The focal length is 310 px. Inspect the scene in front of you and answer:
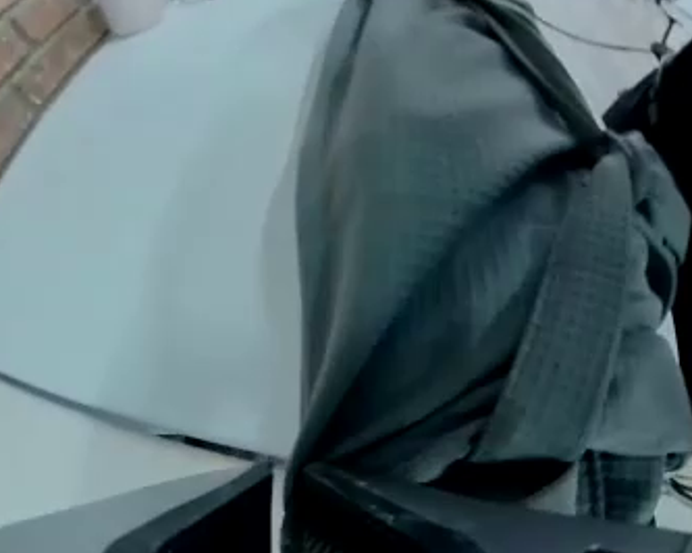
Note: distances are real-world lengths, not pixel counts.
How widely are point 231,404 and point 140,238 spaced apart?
12.5cm

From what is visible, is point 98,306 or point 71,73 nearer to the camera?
point 98,306

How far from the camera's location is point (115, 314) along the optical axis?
0.152 metres

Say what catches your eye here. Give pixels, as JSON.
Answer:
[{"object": "cloth", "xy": [462, 206]}]

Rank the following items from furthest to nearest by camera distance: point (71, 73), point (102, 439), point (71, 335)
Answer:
1. point (71, 73)
2. point (71, 335)
3. point (102, 439)

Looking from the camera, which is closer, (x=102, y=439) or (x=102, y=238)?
(x=102, y=439)

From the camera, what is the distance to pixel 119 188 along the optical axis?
7.65 inches

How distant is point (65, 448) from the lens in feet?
0.364

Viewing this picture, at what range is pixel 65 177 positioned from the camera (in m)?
0.202

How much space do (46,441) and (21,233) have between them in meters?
0.181

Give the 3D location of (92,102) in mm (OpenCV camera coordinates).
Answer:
(-260, -200, 251)

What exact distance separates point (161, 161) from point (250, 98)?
0.295 feet

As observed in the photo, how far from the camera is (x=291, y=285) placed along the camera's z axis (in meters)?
0.165

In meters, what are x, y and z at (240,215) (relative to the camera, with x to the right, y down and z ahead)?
(-0.064, -0.039, 0.184)

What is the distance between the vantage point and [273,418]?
0.132m

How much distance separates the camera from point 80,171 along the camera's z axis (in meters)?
0.204

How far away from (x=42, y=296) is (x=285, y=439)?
19.4 cm

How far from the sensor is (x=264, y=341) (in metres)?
0.149
